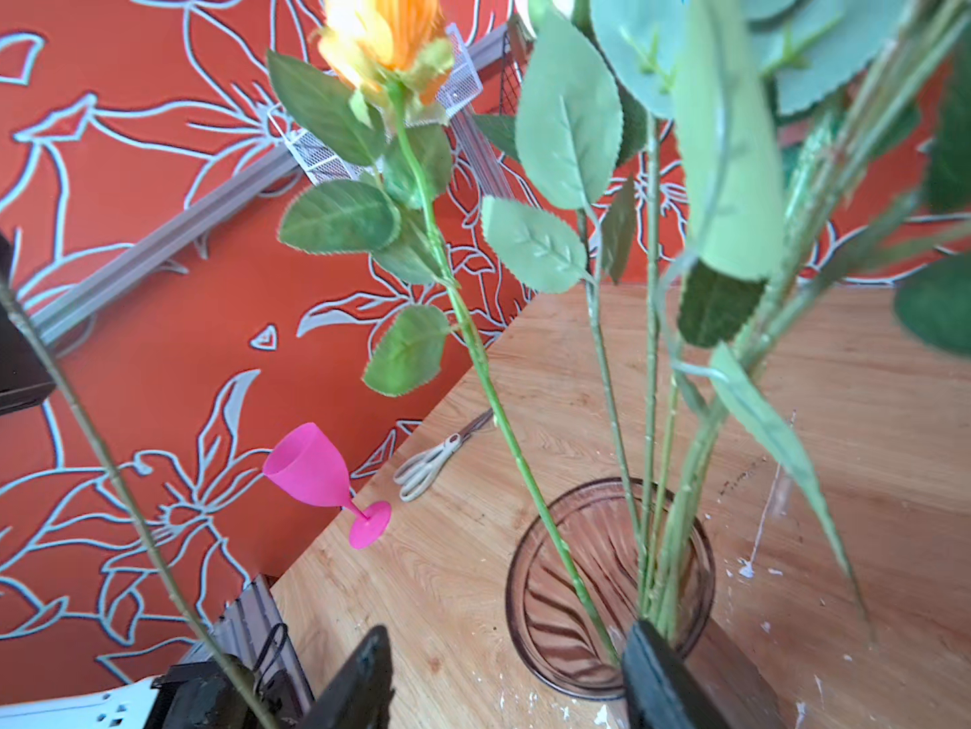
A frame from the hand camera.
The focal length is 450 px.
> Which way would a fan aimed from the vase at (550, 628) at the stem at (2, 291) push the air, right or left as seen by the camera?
left
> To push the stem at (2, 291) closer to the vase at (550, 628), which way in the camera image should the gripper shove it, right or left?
right
